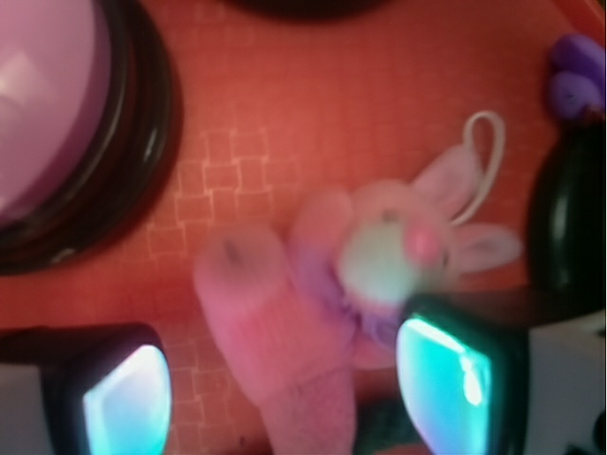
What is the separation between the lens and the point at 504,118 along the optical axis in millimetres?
97

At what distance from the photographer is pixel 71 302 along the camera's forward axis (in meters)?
0.081

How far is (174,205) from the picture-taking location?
0.275 feet

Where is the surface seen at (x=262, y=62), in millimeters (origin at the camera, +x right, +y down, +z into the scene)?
(-7, -48, 87)

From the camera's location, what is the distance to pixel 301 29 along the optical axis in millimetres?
88

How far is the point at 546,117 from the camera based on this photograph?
0.326 ft

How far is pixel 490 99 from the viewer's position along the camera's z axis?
96mm

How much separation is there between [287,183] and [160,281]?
1.72 inches

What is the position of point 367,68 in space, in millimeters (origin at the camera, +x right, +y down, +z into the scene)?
(23, -48, 90)

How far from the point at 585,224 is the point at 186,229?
116 mm

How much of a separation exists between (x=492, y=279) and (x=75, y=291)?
12.2cm

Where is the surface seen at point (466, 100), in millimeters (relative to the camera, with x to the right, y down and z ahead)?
(56, -42, 95)

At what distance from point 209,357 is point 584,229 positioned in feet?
0.380

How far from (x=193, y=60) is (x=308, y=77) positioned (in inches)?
1.27

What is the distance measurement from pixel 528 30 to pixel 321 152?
90mm

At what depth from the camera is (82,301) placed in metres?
0.081

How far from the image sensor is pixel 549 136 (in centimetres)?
10.0

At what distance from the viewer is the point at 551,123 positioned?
0.100m
